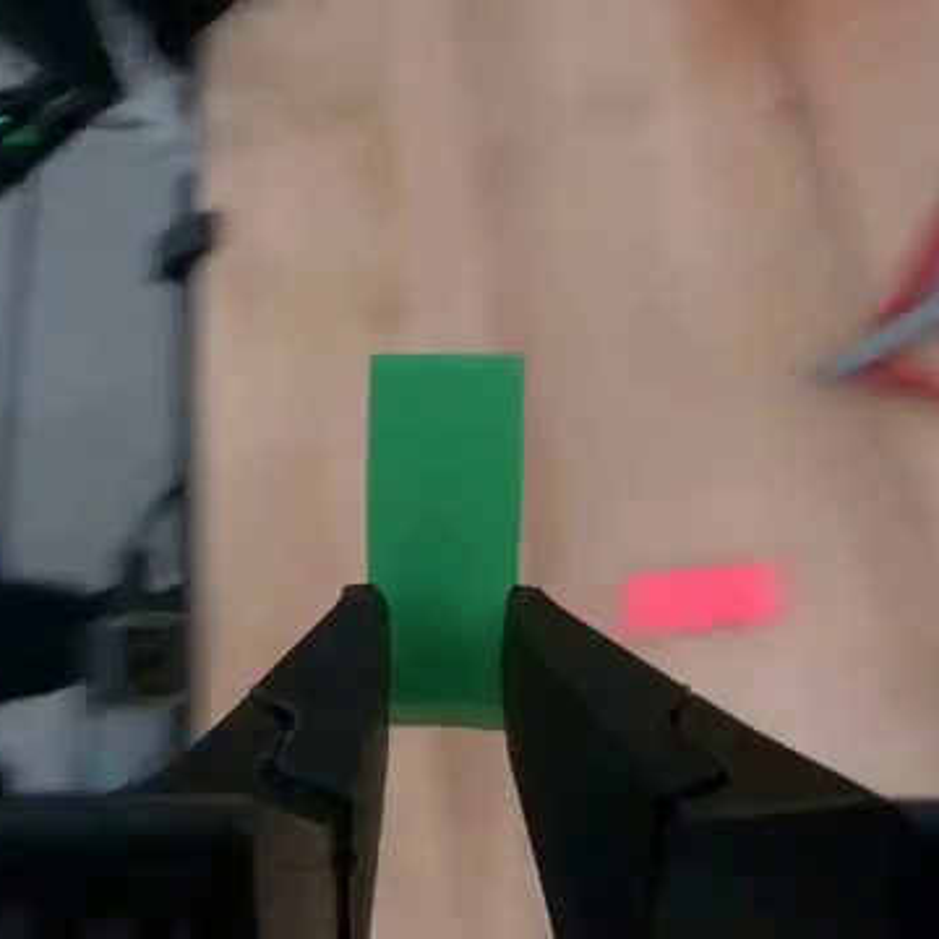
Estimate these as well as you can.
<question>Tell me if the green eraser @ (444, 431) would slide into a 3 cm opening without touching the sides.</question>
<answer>Yes</answer>
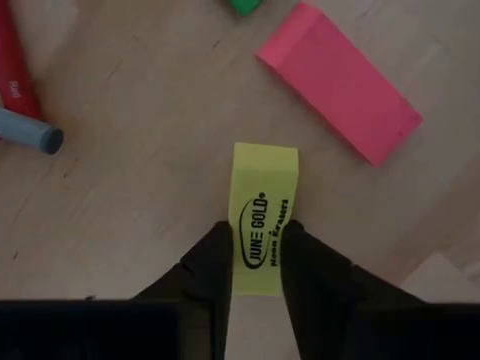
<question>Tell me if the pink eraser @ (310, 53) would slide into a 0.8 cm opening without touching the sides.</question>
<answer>No</answer>
